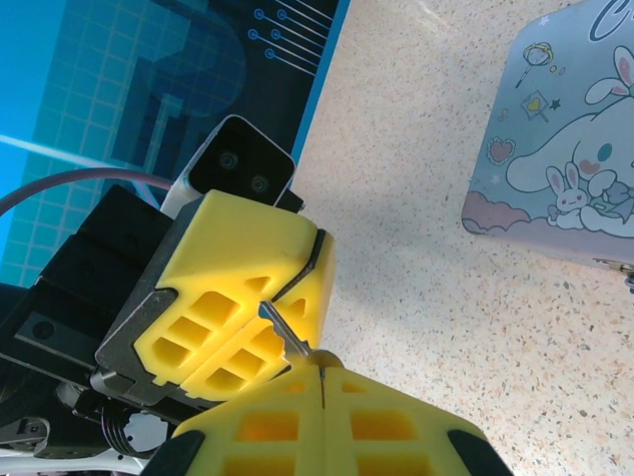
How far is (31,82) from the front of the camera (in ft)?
1.952

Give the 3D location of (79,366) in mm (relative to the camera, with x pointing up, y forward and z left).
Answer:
(-44, 134, 82)

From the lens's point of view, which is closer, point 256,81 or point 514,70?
point 514,70

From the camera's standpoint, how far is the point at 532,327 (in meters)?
0.256

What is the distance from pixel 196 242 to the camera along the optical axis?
0.329 feet

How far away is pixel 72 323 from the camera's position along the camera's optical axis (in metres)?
0.135

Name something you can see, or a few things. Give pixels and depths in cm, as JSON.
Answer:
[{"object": "thin silvery key", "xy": [284, 328], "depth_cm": 10.2}]

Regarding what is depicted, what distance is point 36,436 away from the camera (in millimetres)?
213

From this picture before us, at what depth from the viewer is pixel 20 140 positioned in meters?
0.604

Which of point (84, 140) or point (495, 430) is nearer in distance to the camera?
point (495, 430)

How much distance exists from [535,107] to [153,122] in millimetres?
627

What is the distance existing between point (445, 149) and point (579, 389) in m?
0.232

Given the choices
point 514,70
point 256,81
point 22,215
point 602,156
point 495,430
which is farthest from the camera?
point 256,81

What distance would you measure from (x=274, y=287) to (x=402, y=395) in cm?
4.0

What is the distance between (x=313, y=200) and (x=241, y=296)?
1.689ft

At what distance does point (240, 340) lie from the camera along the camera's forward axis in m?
0.109

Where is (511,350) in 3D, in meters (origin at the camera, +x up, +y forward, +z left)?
(-0.077, 0.265, -0.133)

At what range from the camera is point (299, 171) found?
0.691 meters
